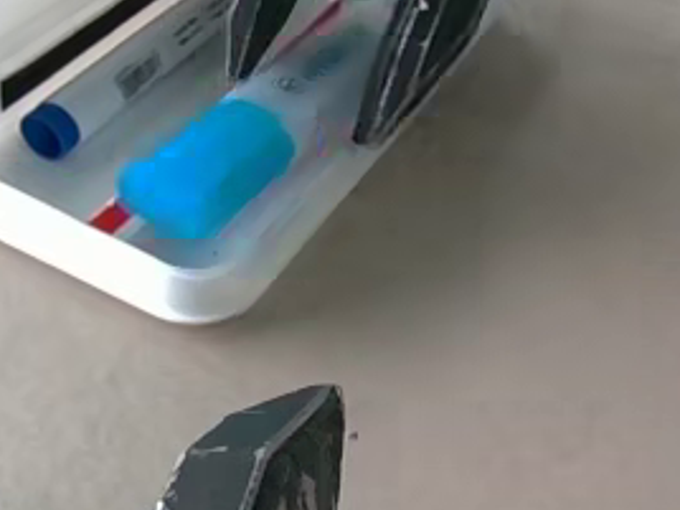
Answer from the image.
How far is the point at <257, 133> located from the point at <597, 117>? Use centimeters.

12.4 centimeters

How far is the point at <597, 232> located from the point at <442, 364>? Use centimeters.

7.4 centimeters

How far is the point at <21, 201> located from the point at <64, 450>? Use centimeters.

6.1 centimeters

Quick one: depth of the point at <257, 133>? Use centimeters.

25.8 centimeters

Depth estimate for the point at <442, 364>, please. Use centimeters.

23.9 centimeters

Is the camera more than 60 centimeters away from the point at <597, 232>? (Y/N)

N

